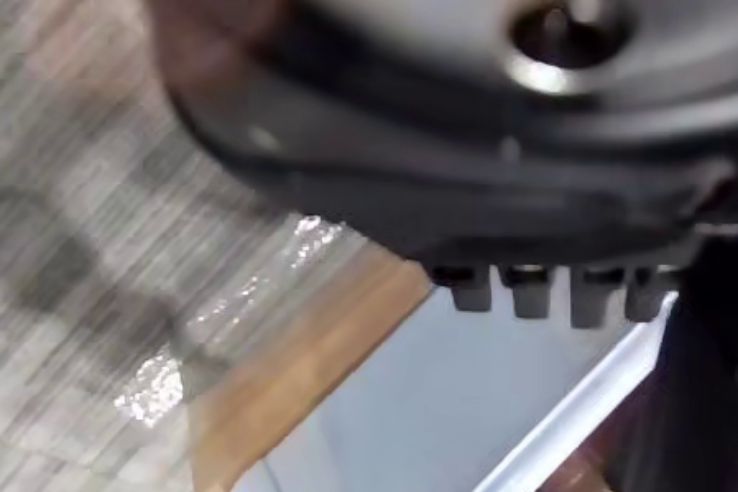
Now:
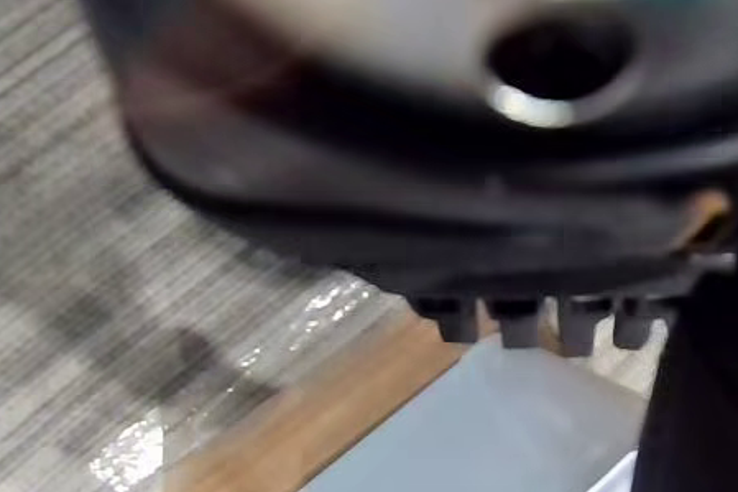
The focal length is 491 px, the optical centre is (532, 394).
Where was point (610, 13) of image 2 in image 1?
moved
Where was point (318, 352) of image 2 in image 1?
[315, 275]
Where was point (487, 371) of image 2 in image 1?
hidden
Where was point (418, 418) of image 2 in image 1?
[418, 330]
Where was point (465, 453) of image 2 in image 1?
[466, 358]
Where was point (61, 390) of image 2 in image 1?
[72, 330]
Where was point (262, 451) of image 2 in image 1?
[274, 376]
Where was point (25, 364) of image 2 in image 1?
[32, 306]
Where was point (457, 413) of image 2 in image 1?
[456, 321]
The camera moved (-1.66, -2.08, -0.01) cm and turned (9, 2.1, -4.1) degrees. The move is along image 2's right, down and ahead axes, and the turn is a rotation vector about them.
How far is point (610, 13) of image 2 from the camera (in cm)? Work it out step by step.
Same point in image 1: it moved, so can't triangulate
Depth by eye ≈ 4.0 cm
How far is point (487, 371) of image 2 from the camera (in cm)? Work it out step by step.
Same point in image 1: hidden, so can't triangulate
Depth by eye ≈ 50.6 cm
